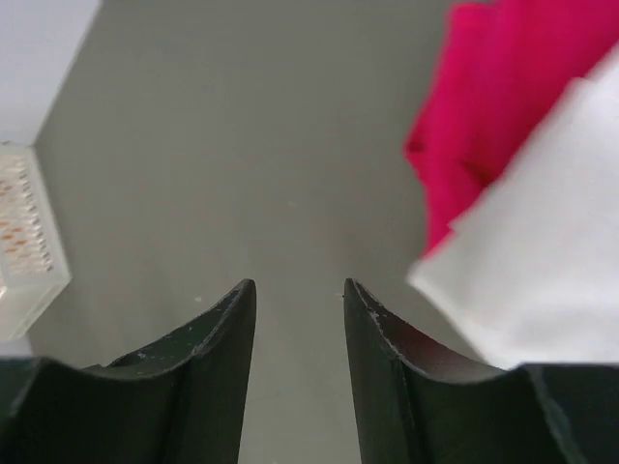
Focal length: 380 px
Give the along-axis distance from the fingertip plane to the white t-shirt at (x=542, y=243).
21 millimeters
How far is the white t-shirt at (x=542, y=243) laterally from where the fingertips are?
right 105 millimeters
